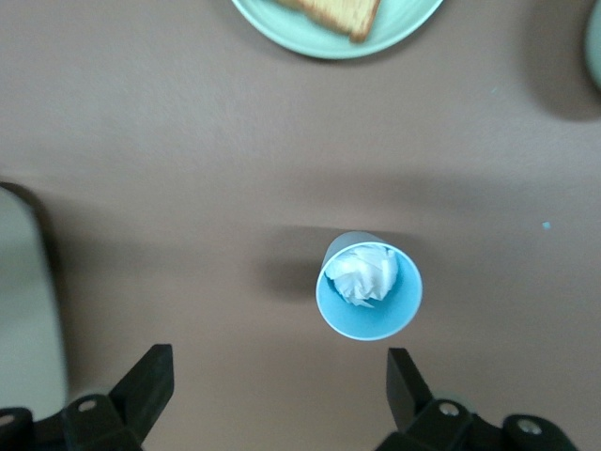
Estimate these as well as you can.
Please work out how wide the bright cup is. About 8.5 cm.
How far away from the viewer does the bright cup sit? About 29.7 cm.
